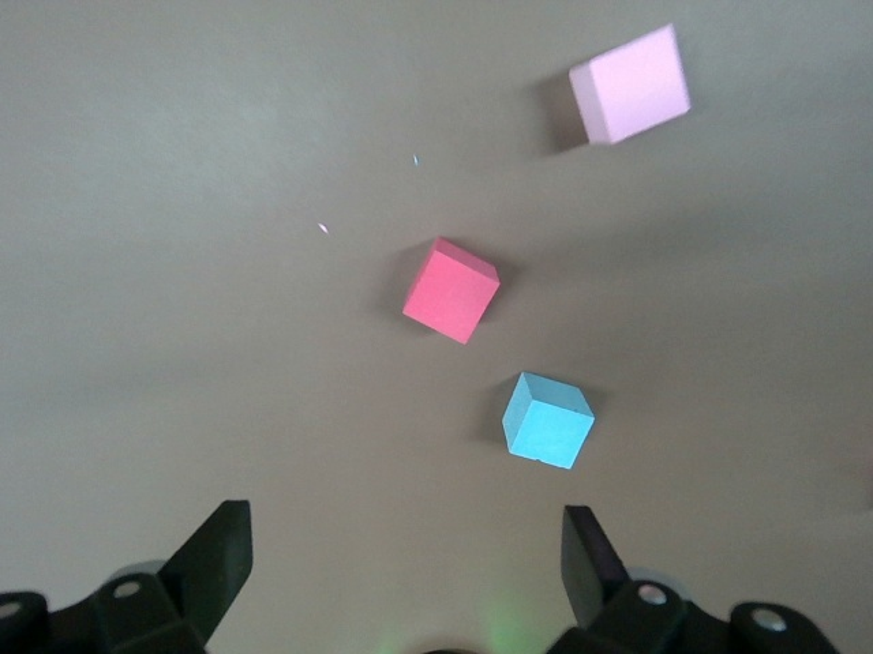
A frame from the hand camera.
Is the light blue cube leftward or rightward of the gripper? I'd say right.
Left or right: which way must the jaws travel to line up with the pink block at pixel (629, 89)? I'm going with right.
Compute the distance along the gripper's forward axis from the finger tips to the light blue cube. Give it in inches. Roughly 12.3 inches ahead of the tips.
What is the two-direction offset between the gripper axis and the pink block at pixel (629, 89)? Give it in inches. It's 5.7 inches to the right and 8.6 inches up in the gripper's frame.
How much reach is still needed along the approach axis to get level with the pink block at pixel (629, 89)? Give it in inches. Estimated 9.1 inches.
